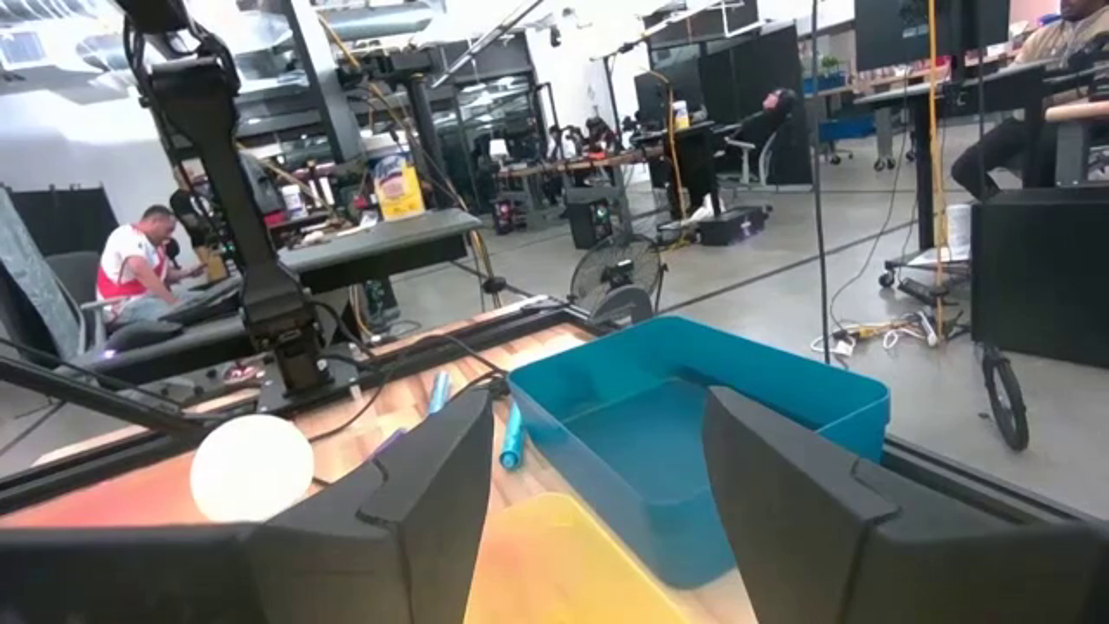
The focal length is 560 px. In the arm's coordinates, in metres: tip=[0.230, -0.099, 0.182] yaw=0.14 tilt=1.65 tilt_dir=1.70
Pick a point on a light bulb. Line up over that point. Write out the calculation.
Light bulb: at (252, 460)
Where the gripper would land: below the picture
Gap right in the picture ≈ -0.180 m
Gap up in the picture ≈ 0.154 m
Picture right, in the arm's axes = (cos(yaw), sin(yaw)) = (cos(0.14), sin(0.14)) = (0.990, 0.140)
Picture up, in the arm's axes = (-sin(yaw), cos(yaw)) = (-0.140, 0.990)
Move = gap right × picture right + gap up × picture up = -0.180 × (0.990, 0.140) + 0.154 × (-0.140, 0.990) = (-0.200, 0.127) m
New position = tip + move = (0.230, -0.099) + (-0.200, 0.127) = (0.030, 0.028) m
Distance to move = √((-0.200)² + 0.127²) = 0.237 m
Lined up before moving (within 0.02 m)? 0.237 ≥ 0.02, so no
